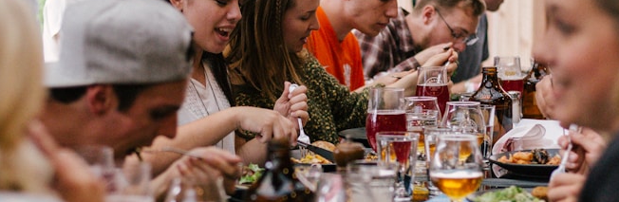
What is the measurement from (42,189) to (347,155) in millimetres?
1302

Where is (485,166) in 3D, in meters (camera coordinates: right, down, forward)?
(0.53, 0.20, 3.12)

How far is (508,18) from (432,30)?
3.06 metres

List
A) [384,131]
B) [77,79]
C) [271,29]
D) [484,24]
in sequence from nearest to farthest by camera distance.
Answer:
[77,79], [384,131], [271,29], [484,24]

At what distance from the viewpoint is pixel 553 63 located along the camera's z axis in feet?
4.29

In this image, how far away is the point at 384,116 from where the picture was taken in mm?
3120

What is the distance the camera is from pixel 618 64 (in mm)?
1203

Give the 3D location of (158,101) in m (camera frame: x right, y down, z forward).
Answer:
(-0.27, 0.00, 1.83)

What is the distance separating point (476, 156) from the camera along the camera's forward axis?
2238mm

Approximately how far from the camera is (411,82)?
15.8 ft

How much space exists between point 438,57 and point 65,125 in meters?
3.17

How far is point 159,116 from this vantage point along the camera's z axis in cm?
186

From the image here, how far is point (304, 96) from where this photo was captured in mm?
3329

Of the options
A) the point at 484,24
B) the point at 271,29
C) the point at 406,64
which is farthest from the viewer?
the point at 484,24

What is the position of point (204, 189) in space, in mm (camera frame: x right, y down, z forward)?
(-163, 137, 1602)

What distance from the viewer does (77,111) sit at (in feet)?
6.01

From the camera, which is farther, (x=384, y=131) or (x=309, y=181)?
(x=384, y=131)

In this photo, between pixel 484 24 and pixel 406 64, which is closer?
pixel 406 64

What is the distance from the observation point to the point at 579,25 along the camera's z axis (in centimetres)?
122

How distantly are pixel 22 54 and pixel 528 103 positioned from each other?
12.4 feet

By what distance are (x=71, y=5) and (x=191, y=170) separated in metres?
0.39

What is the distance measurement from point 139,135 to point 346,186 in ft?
1.32

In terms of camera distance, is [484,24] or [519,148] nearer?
[519,148]
